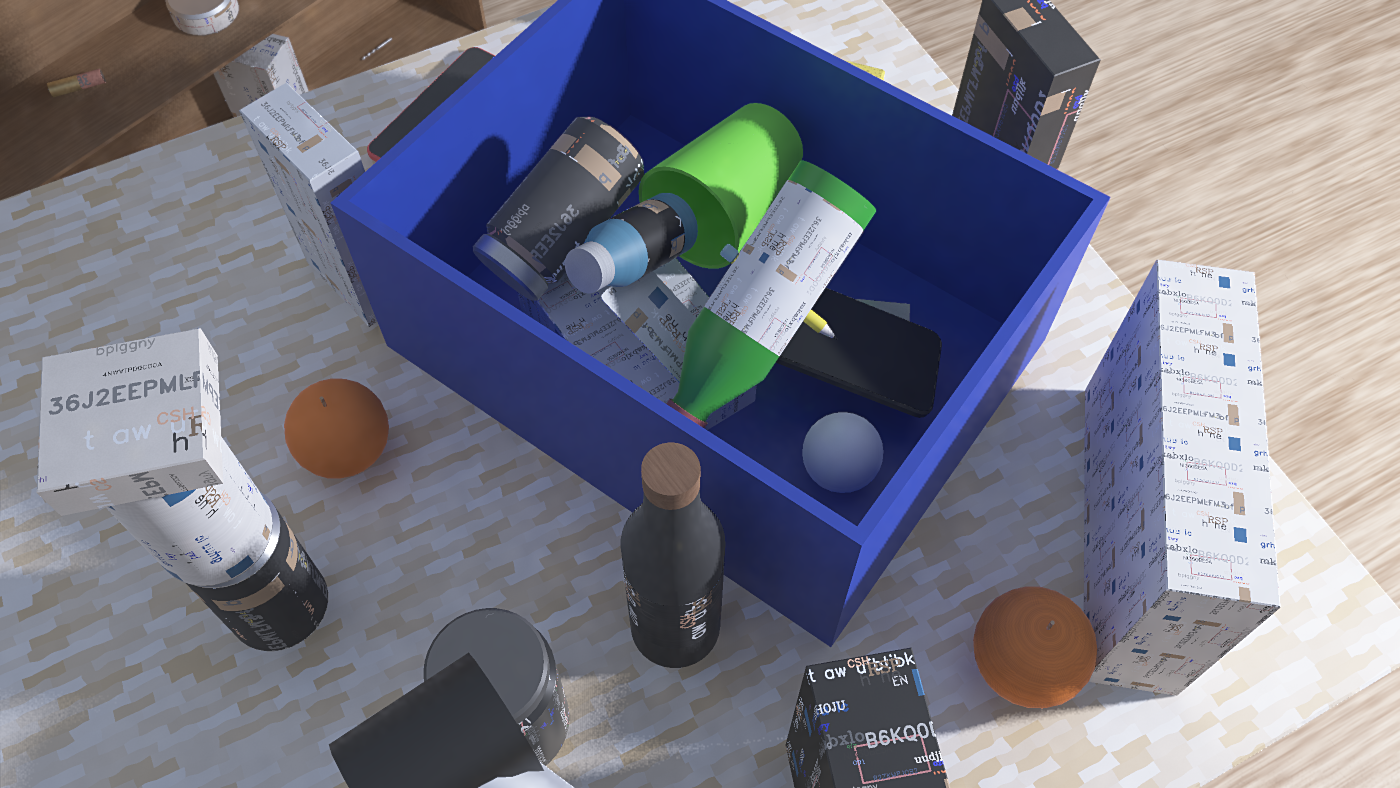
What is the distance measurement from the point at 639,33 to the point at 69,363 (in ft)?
1.68

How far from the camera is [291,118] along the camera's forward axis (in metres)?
0.82

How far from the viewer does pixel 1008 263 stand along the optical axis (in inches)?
34.95

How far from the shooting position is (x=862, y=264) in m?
0.97

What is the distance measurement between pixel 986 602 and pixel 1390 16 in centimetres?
168.0

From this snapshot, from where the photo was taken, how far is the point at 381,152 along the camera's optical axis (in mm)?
1017

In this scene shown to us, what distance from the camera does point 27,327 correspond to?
93.8 centimetres

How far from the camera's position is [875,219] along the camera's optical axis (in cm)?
94.5

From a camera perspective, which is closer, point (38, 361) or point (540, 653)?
point (540, 653)

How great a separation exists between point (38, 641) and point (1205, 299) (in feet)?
2.57

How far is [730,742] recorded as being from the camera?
78.4 cm

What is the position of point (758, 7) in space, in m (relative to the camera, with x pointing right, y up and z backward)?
(0.053, 0.351, -1.118)

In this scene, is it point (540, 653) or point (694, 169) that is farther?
point (694, 169)

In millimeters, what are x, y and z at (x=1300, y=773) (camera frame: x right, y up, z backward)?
(680, -430, -1396)

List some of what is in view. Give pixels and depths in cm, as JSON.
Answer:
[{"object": "ball", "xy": [842, 452], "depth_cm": 82.7}, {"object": "box", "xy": [129, 422], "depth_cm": 58.9}]

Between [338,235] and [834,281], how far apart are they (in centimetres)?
37.2

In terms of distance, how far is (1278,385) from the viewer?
1.65 metres

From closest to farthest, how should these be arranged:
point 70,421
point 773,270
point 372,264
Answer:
1. point 70,421
2. point 773,270
3. point 372,264
